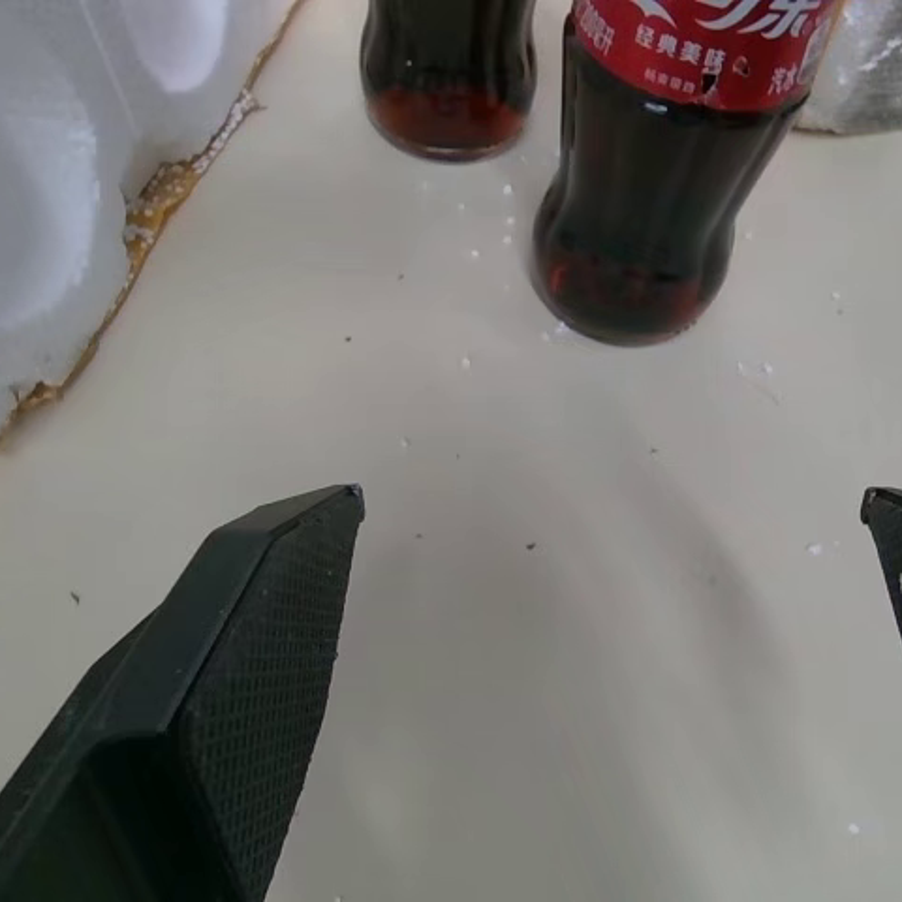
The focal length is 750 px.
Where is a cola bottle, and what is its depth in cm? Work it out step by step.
Position in the image: (444, 64)
Edges: (363, 80), (534, 80)
Size in pixels = 534 - 363 = 171 px
Real size ≈ 5.5 cm
Depth = focal length · real size / size in pixels = 750 · 5.5 / 171 = 24.1 cm
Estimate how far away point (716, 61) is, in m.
0.140
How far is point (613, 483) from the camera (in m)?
0.194
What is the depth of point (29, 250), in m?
0.175
